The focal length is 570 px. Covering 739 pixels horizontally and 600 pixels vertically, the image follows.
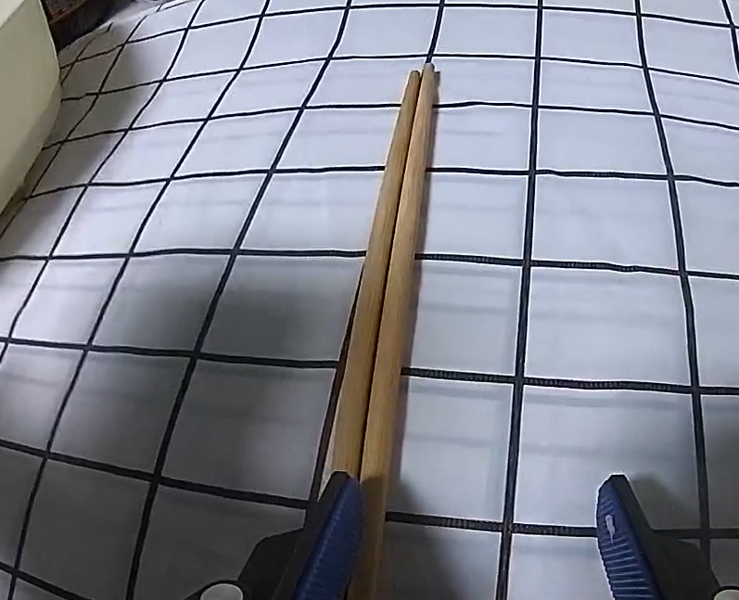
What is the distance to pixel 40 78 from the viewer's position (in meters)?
0.243

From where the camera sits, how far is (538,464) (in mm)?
127

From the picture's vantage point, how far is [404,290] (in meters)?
0.161

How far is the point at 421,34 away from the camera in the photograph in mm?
248

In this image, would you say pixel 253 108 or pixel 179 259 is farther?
pixel 253 108

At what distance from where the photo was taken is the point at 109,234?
8.30 inches

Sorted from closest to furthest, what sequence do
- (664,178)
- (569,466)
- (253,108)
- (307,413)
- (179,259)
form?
(569,466), (307,413), (664,178), (179,259), (253,108)

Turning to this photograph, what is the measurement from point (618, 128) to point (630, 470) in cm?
12.9

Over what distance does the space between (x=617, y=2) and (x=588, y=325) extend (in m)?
0.184

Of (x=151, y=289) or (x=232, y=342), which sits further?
(x=151, y=289)

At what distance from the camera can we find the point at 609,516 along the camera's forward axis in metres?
0.099

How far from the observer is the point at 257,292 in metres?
0.175

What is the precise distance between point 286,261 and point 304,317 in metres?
0.023

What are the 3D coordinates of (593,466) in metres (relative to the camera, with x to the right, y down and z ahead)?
(0.053, 0.039, 0.123)

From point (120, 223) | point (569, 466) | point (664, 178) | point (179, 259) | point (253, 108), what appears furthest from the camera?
point (253, 108)

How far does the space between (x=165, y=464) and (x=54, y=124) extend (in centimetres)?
23.8

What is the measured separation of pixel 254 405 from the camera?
152 millimetres

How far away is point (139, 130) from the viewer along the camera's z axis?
9.92 inches

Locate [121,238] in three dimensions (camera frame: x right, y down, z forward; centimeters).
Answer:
(-9.8, -2.5, 20.7)

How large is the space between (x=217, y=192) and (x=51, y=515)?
0.126 m

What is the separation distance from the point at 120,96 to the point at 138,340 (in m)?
0.174

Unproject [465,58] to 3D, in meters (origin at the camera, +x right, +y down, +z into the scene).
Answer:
(0.038, -0.106, 0.232)

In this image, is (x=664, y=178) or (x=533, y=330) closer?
(x=533, y=330)
